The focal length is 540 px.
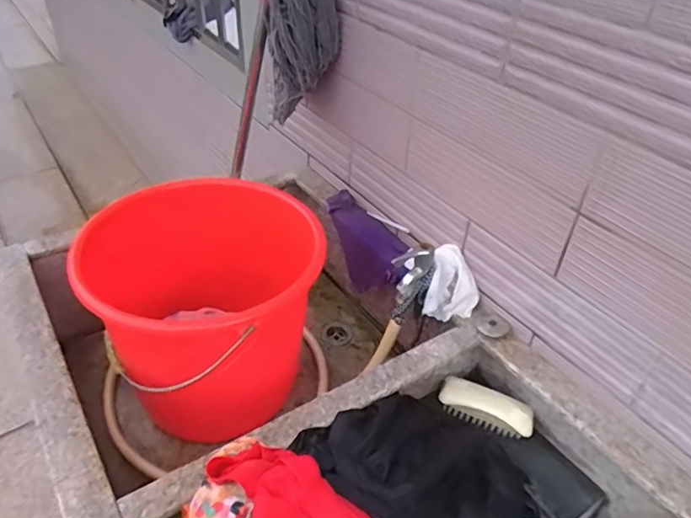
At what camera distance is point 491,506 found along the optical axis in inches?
25.03

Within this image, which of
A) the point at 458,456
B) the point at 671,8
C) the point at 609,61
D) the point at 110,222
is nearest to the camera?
the point at 671,8

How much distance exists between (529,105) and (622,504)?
517mm

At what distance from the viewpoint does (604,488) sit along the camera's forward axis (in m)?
0.711

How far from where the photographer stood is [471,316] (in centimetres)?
80.4

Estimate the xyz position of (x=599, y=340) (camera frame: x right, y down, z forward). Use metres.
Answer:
(0.308, 0.099, 0.659)

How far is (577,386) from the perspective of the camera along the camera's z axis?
706mm

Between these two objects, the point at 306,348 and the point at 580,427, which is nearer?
the point at 580,427

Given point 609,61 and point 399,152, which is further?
point 399,152

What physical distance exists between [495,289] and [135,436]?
1.951ft

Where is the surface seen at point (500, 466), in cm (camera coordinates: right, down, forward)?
(19.1, 25.4, 66.9)

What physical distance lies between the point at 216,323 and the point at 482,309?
39.6 cm

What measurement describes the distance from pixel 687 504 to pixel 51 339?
78.5cm

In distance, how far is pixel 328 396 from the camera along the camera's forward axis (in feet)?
2.229

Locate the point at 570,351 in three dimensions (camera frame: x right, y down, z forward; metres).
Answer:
(0.290, 0.119, 0.698)

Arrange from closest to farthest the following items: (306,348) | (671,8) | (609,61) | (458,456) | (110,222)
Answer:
(671,8) → (609,61) → (458,456) → (110,222) → (306,348)

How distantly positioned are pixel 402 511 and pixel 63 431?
0.386m

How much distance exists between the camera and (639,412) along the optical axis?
0.647m

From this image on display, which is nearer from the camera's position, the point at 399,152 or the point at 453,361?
the point at 453,361

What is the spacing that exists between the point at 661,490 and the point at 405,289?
378mm

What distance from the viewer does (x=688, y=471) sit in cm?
62.2

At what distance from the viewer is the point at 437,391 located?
793 millimetres

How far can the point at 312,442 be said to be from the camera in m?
0.617
